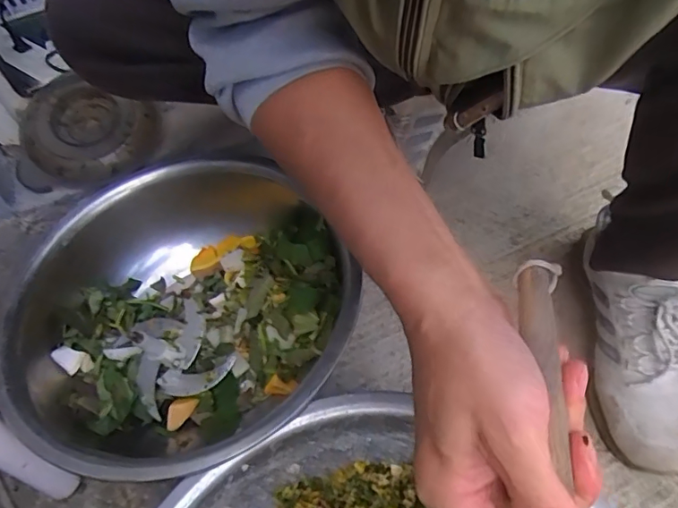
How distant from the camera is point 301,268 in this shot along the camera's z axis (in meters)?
0.550

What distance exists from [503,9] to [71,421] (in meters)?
0.520

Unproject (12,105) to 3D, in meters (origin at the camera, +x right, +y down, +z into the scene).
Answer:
(-0.425, -0.196, 0.676)

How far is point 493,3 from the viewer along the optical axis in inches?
8.41

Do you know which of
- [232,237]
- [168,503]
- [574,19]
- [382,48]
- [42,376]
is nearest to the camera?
[574,19]

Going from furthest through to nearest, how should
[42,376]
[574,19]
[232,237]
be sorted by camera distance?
[232,237] > [42,376] > [574,19]

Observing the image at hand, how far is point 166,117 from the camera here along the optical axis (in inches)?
27.43

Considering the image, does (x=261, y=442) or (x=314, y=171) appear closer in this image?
(x=314, y=171)

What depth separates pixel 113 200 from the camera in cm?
60.5

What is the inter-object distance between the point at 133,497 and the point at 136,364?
0.416 ft

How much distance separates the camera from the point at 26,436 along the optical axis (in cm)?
45.0

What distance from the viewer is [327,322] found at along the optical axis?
532mm

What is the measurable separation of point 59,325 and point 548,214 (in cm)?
59.9

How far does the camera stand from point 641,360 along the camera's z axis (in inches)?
18.65

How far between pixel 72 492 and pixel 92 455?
98mm

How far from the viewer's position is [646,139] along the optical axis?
32.3 centimetres

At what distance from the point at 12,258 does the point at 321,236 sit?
1.312 feet

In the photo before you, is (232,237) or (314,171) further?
(232,237)

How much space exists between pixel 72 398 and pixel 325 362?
0.882 ft

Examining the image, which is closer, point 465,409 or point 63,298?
point 465,409

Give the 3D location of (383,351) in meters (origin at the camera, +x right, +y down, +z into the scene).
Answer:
(0.051, 0.109, 0.585)

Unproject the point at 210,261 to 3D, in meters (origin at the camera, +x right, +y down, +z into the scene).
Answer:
(-0.161, 0.008, 0.655)

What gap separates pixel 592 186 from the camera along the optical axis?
0.689 metres
